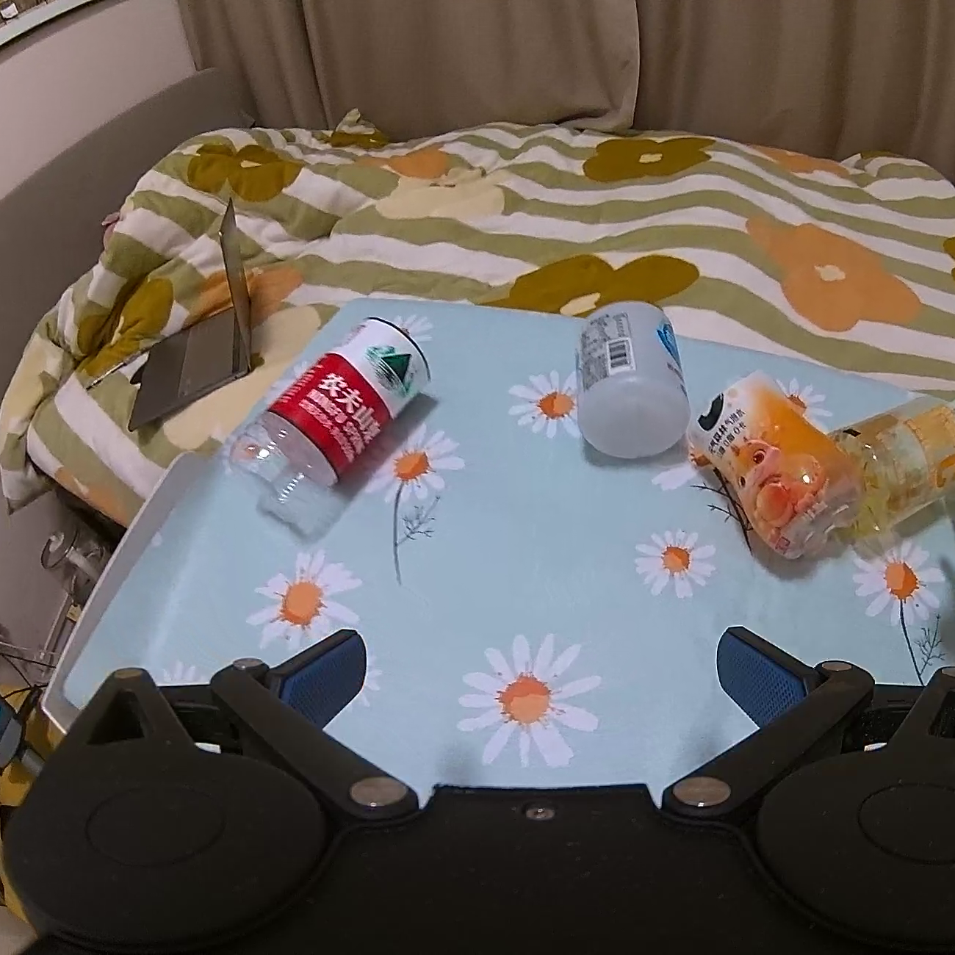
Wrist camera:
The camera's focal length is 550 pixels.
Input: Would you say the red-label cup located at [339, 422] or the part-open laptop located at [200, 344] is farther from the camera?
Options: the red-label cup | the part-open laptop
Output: the part-open laptop
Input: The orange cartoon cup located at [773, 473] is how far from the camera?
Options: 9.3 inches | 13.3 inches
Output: 9.3 inches
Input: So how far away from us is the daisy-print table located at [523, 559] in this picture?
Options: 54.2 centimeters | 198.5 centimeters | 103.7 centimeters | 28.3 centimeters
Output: 28.3 centimeters
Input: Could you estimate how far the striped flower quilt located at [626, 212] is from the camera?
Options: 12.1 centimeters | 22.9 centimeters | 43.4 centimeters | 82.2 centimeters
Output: 82.2 centimeters
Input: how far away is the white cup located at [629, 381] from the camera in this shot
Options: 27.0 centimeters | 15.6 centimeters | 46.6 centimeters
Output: 27.0 centimeters
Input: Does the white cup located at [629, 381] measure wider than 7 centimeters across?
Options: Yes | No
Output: No
